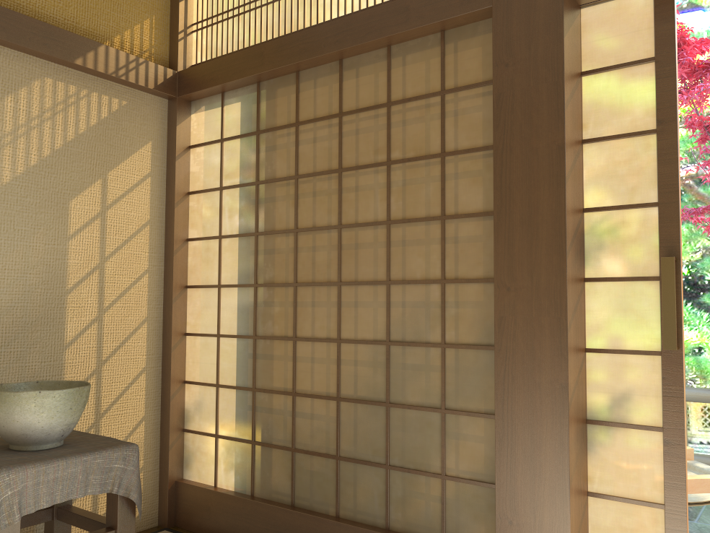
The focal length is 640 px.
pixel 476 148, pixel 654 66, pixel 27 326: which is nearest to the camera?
pixel 654 66

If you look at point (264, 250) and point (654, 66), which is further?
point (264, 250)

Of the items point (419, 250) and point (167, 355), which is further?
point (167, 355)

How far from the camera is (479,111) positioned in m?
2.45

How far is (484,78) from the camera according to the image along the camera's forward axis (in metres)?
2.45

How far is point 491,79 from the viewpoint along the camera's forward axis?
243 centimetres

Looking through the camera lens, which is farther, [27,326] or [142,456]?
[142,456]

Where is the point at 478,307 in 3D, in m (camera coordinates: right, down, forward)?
(0.46, 0.15, 2.41)

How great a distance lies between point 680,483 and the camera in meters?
2.06

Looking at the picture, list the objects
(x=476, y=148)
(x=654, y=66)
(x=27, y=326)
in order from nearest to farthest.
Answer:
1. (x=654, y=66)
2. (x=476, y=148)
3. (x=27, y=326)

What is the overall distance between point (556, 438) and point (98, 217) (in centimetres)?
227

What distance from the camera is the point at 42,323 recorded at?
284cm

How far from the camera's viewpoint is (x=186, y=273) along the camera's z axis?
11.1 ft

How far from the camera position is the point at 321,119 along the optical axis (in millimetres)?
2903

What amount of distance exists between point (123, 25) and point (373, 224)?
5.56ft

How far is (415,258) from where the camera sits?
2.58 m

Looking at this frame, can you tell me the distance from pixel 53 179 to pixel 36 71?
480 mm

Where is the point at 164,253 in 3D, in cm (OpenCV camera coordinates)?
(-100, -7, 337)

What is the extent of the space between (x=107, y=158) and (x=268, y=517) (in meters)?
1.87

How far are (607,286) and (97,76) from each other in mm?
2496

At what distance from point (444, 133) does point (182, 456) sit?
213 centimetres

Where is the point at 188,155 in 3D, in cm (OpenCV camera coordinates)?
(-89, -59, 343)

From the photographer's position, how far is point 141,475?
3.22 m
